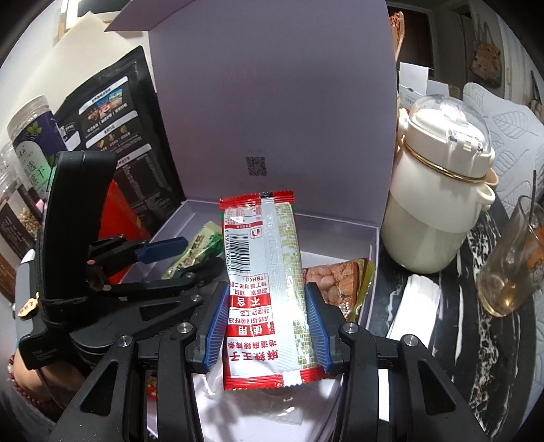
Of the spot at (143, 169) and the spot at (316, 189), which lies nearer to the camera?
Looks like the spot at (316, 189).
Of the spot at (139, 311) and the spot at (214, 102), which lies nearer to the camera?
Looks like the spot at (139, 311).
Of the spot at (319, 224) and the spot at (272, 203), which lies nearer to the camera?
Looks like the spot at (272, 203).
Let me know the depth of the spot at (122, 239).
The spot at (122, 239) sits about 163 mm away.
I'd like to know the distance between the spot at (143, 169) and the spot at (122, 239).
~113 mm
